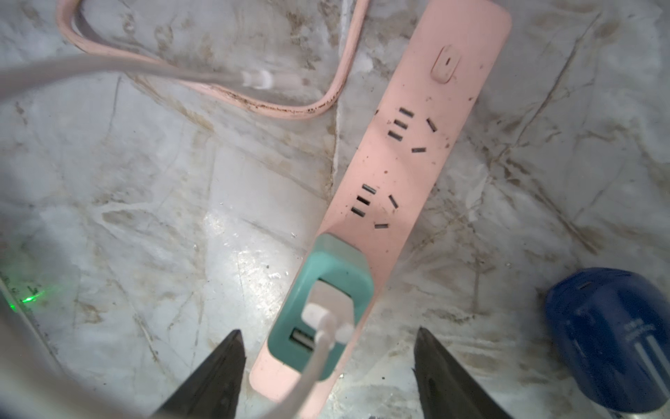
What would it take, sideways and vertically, for the arm to point at the pink power strip at (417, 145) (metres)? No need to be exact. Reply in plain English. Answer: I'd say 0.04 m right and 0.06 m up.
What would it take, sideways and vertically, for the arm to point at the white plug at (319, 311) (metres)? No need to be exact. Reply in plain English. Answer: I'd say 0.00 m left and 0.03 m up.
What would it take, sideways and vertically, for the arm to point at the teal charger at (337, 261) (metres)? No need to be exact. Reply in plain English. Answer: I'd say 0.00 m right and 0.03 m up.
What's the depth to the white plug at (319, 311) (metres)? No need to be exact. Reply in plain English. Answer: Its depth is about 0.08 m.
How far does the TCP still need to travel forward to reach the level of the pink power strip at (417, 145) (metres)? No need to be exact. Reply in plain English. Answer: The pink power strip at (417, 145): 0.06 m.
